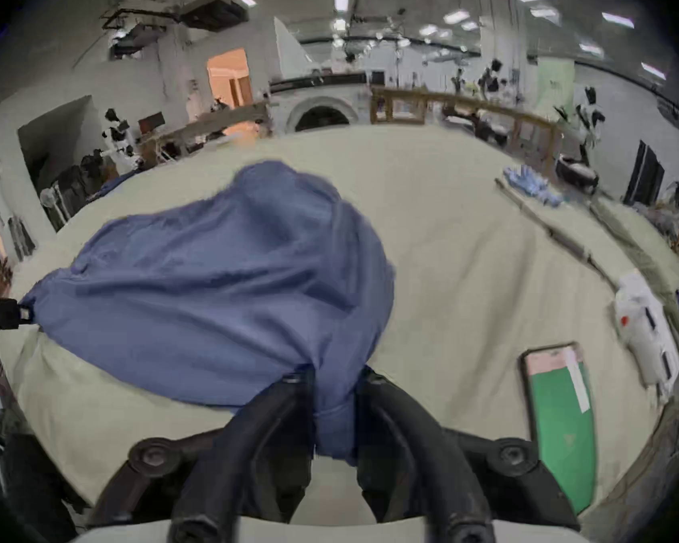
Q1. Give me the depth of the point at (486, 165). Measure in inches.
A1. Roughly 18 inches.

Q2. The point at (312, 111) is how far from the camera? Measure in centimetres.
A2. It's roughly 114 centimetres from the lens.

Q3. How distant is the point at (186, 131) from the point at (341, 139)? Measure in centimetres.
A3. It comes to 129 centimetres.

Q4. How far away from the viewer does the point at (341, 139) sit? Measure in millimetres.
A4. 659 millimetres from the camera.

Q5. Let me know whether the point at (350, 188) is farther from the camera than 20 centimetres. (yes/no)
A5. Yes.

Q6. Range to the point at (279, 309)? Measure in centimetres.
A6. 15 centimetres from the camera.

